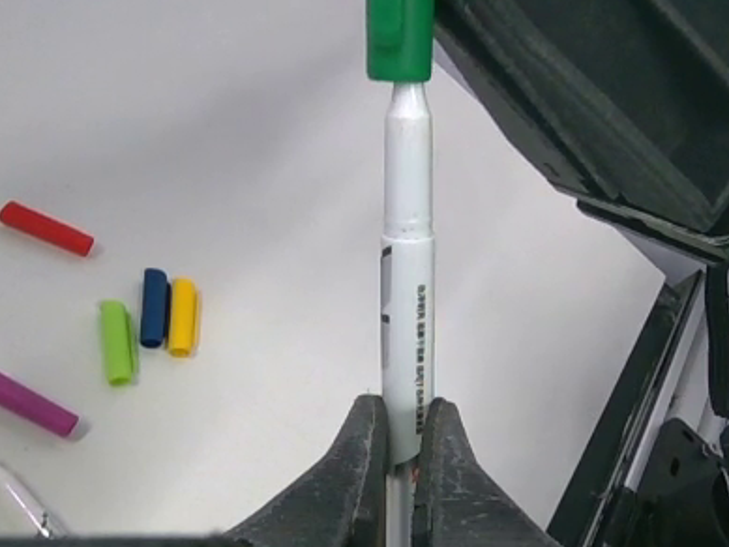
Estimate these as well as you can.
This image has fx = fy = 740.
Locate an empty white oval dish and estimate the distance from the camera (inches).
Empty white oval dish not found
